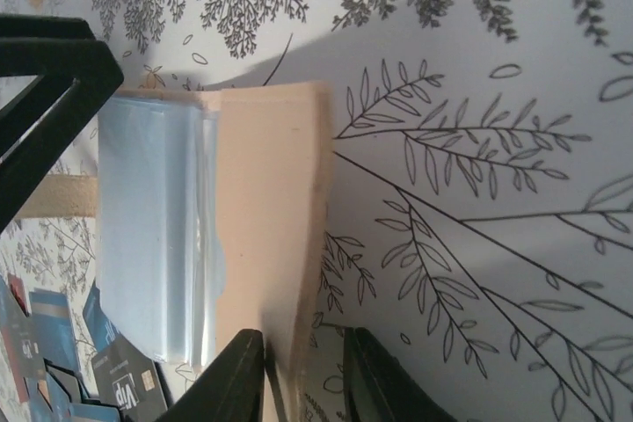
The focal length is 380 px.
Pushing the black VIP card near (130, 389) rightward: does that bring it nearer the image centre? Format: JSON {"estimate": "yes"}
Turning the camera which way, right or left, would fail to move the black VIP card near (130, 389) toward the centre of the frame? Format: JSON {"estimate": "right"}
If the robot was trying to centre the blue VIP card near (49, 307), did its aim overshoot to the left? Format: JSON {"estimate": "no"}
